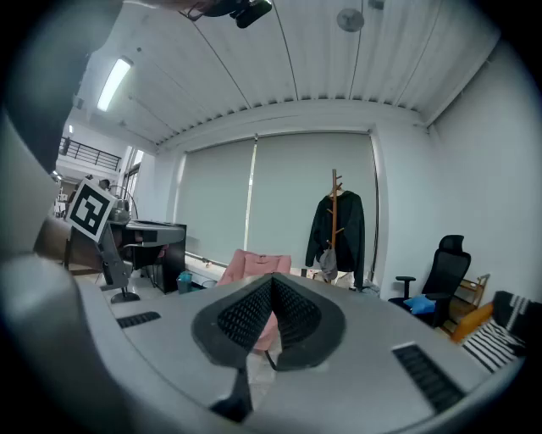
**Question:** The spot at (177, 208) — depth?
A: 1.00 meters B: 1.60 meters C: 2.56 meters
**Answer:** C

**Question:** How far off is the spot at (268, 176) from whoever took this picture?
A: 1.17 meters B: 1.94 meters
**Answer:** B

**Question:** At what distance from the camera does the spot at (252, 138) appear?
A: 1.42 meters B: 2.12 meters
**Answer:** B

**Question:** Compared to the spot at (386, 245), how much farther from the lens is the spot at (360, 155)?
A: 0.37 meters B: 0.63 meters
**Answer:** A

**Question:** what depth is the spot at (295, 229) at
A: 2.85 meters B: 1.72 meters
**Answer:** B

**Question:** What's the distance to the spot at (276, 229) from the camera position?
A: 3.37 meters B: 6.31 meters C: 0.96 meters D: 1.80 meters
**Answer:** D

